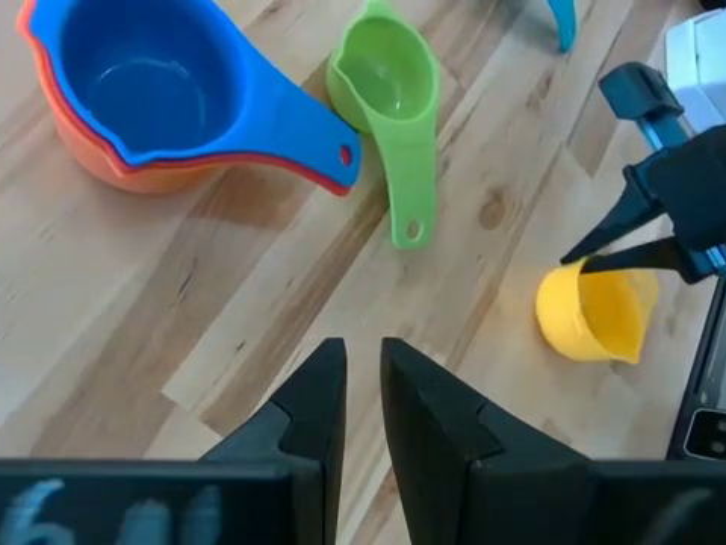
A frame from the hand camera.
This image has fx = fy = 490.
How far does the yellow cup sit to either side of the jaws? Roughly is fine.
18 centimeters right
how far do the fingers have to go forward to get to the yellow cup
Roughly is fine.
Roughly 22 centimeters
